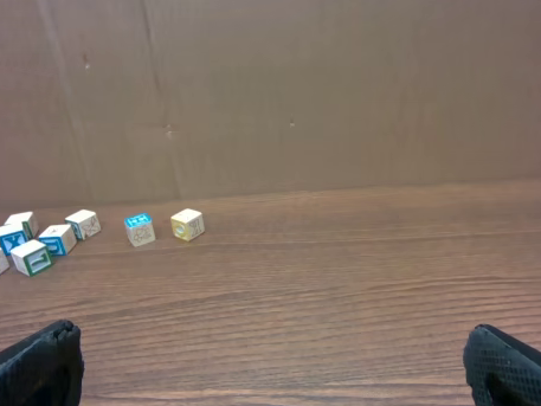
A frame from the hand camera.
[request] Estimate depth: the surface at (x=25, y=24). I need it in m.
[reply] 0.546 metres
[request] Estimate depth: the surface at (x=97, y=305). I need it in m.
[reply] 0.408 metres
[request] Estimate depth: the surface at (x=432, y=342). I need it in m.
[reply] 0.324 metres
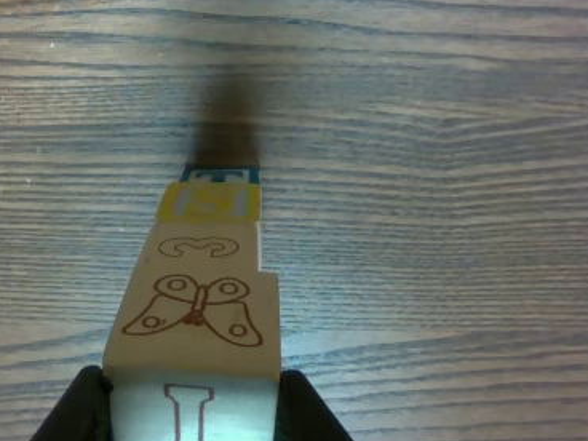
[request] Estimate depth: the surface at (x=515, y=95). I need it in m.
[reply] 0.200 metres
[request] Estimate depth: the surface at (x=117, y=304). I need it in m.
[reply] 0.218 metres
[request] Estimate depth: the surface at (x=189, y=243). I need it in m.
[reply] 0.128 metres
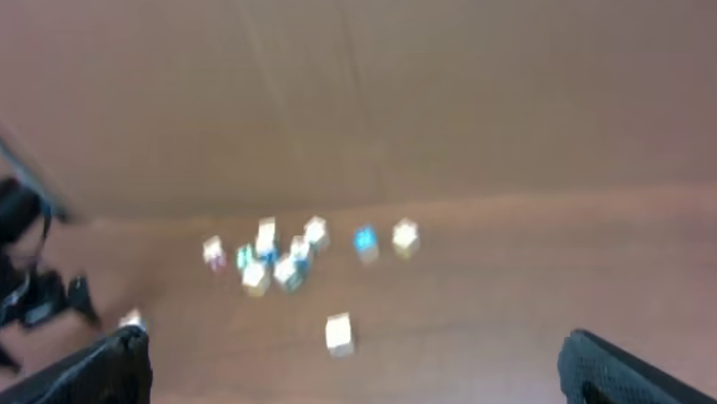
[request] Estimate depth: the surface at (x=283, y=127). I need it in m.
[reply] 0.701 metres
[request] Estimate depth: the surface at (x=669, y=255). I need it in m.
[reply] 0.521 metres
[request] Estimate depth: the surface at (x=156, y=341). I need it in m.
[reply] 0.631 metres
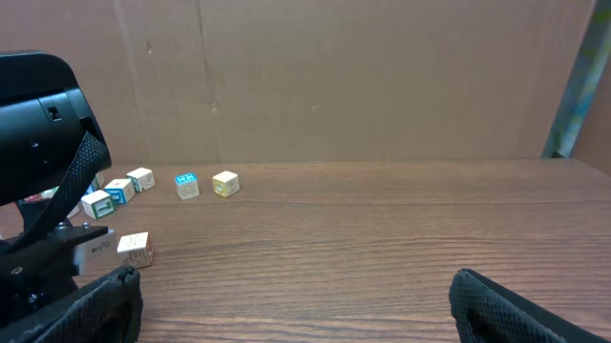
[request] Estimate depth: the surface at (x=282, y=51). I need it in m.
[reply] 0.552 metres
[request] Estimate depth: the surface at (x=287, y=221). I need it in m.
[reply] 0.443 metres
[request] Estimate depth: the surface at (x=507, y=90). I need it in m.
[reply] 0.579 metres
